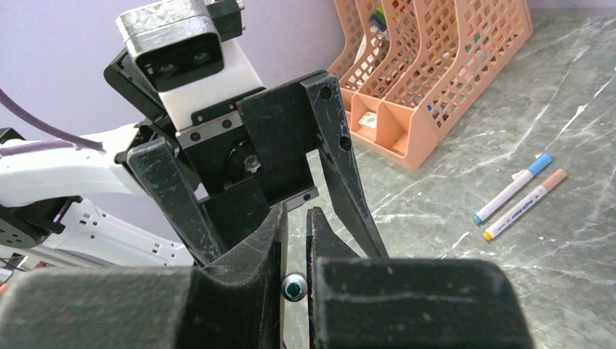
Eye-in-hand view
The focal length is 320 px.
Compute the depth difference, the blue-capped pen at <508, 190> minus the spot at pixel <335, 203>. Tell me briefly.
0.189 metres more distance.
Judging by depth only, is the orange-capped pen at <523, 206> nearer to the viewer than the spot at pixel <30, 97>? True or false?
True.
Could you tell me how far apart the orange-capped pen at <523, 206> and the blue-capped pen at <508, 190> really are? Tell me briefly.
That's roughly 0.028 metres.
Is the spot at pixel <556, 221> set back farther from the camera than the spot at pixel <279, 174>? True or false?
True.
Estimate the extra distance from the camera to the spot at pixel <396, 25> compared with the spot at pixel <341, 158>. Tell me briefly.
0.407 metres.
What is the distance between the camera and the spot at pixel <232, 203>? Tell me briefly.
Close to 0.201 metres.
